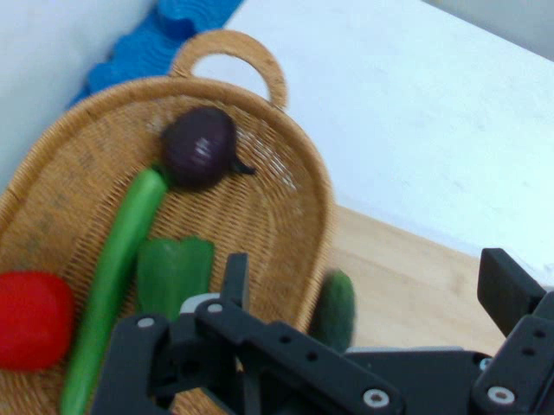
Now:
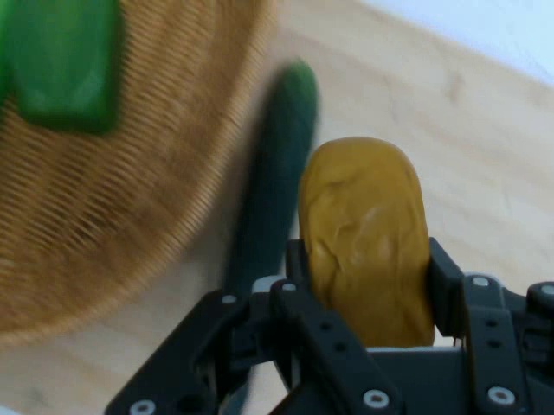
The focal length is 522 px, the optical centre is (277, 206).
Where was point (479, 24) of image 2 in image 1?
[475, 234]
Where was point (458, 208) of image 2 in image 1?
hidden
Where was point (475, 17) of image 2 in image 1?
[471, 228]
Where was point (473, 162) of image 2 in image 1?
[481, 349]
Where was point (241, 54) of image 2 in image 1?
[301, 278]
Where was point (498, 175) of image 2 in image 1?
hidden
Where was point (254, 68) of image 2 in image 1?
[312, 291]
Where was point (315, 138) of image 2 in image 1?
[354, 333]
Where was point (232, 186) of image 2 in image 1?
hidden
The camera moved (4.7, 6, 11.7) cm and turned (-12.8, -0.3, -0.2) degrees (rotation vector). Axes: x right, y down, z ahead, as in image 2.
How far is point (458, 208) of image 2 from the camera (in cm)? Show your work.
In image 1: hidden, so can't triangulate
Depth by eye ≈ 42.9 cm
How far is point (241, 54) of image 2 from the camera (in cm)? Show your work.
In image 1: (301, 278)
Lens distortion: small
Without the rotation = (301, 278) rotated by (12.8, 0.3, 0.2) degrees = (304, 161)
Shift in y = 161 - 54 = 107 px
Pixels from centre = 161 - 206 = -45 px
Depth = (focal length · move down - pixels from centre · move ahead) / shift = (522 · 6 - (-45) · 11.7) / 107 = (3132 - (-526.5)) / 107 = 3658.5 / 107 = 34.2 cm
